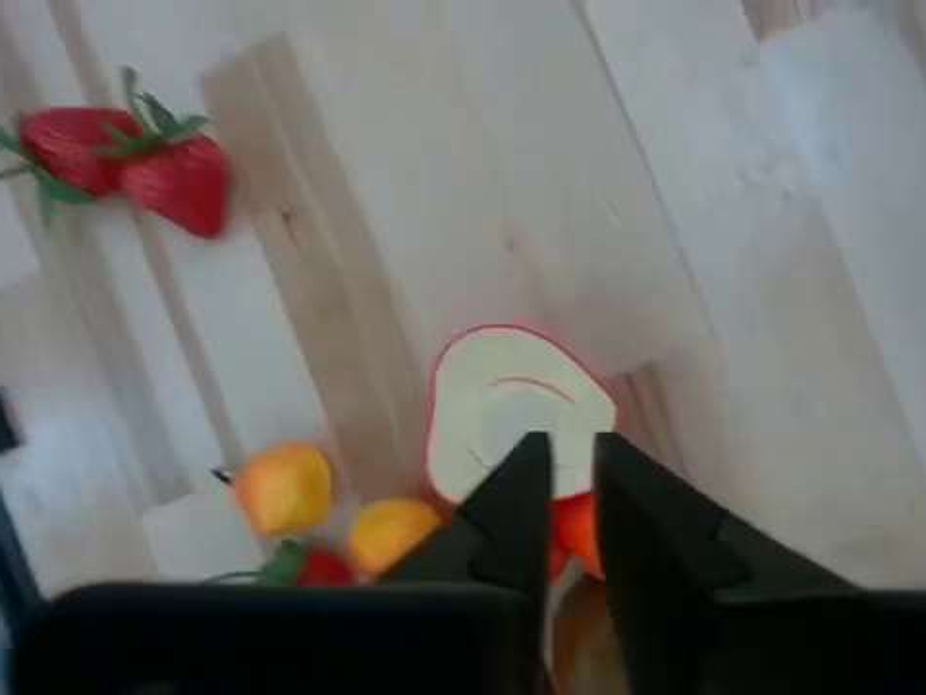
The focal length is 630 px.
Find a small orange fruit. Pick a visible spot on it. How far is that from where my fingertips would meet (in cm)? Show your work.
Where the fingertips would meet: at (577, 458), depth: about 10.9 cm
Small orange fruit: at (284, 481), depth: about 20.1 cm
Forward = object depth - fingertip depth = 20.1 - 10.9 = 9.2 cm
Right of the fingertips: about -8.5 cm
Down from the fingertips: about 2.3 cm
Straight-line distance = sqrt(forward^2 + right^2 + down^2) = sqrt(9.2^2 + (-8.5)^2 + 2.3^2) = 12.7 cm
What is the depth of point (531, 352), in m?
0.185
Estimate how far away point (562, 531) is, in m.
0.193
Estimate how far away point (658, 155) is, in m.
0.200
